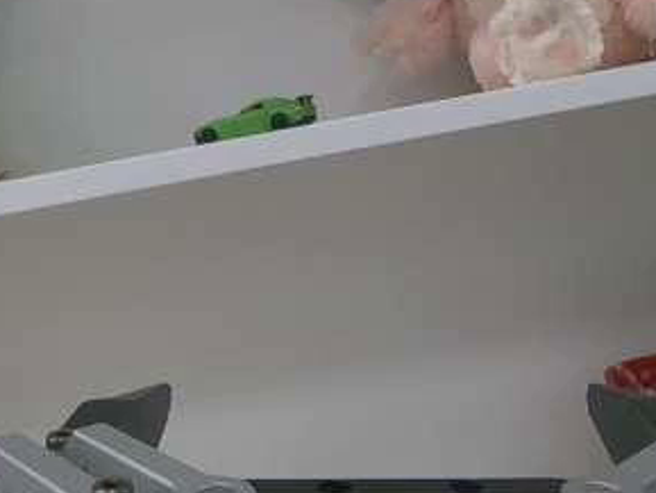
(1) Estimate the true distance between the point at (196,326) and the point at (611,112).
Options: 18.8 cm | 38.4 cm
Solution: 38.4 cm
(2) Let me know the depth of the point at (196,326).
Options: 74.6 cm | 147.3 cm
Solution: 74.6 cm
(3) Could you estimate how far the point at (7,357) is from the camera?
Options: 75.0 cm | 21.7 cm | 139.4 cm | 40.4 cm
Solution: 75.0 cm
